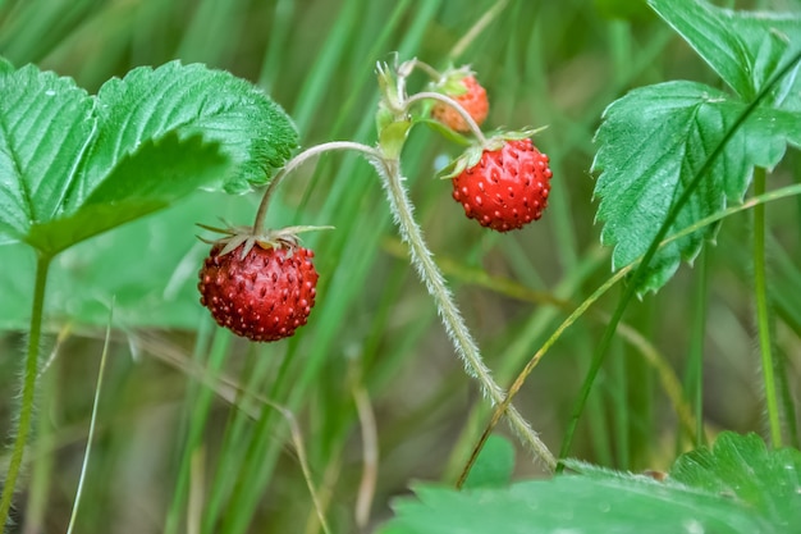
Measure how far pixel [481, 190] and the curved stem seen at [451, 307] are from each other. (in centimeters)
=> Around 1.3cm.
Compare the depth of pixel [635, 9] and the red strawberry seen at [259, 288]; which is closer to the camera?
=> The red strawberry seen at [259, 288], it seems.
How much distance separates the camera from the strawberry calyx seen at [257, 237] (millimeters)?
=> Maybe 153mm.
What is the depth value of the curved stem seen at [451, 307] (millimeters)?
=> Its depth is about 153mm.
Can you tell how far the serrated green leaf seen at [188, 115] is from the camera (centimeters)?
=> 15.6cm, roughly.
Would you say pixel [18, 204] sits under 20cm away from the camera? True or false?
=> True
